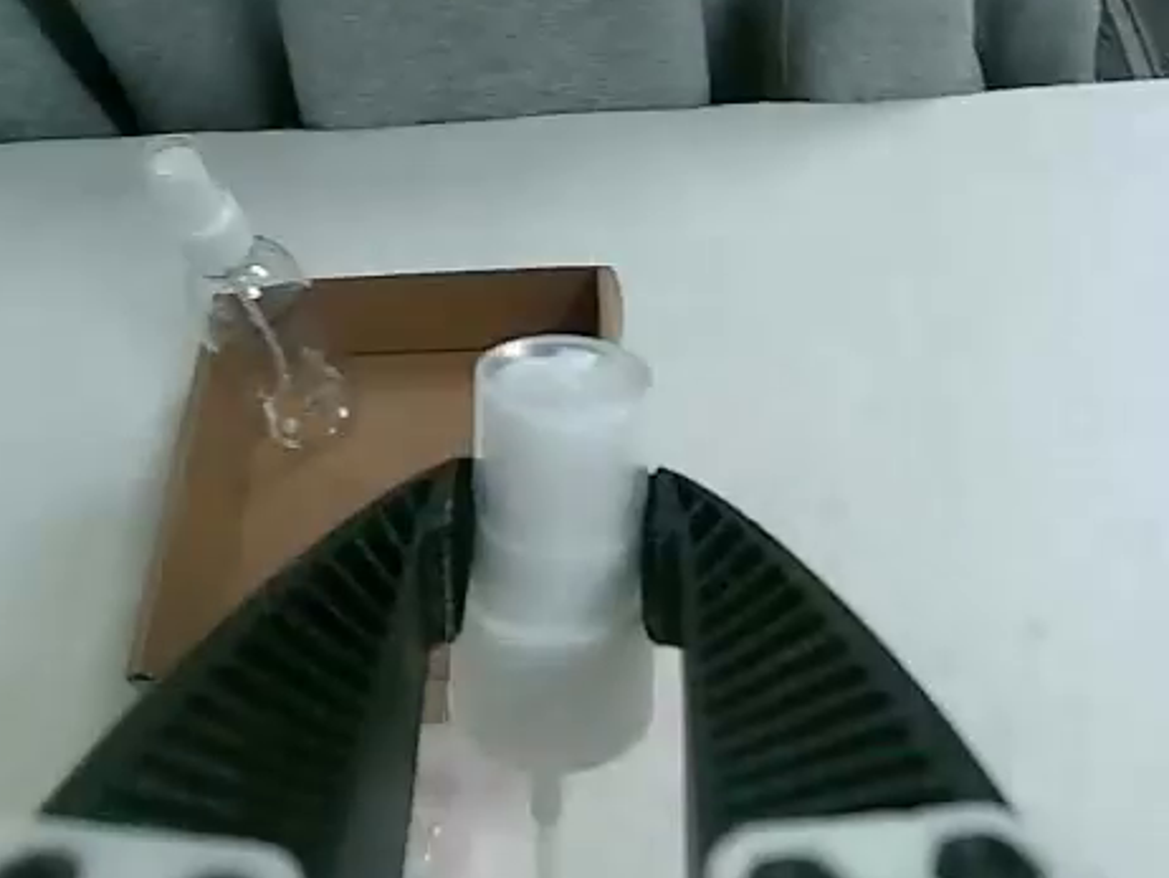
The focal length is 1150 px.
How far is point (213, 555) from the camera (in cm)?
40.7
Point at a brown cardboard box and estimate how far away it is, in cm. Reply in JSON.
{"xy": [249, 507], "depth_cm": 43.8}
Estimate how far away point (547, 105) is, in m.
0.535
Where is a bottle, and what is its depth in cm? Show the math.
Location: (254, 287)
Edge pixels: (206, 304), (299, 270)
Span in the image = √((299 − 206)² + (304 − 270)²) = 99 px
True span ≈ 3.4 cm
Depth = focal length × true span ÷ span in the image = 1150 × 3.4 ÷ 99 = 39.5 cm
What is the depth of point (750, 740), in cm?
9.2
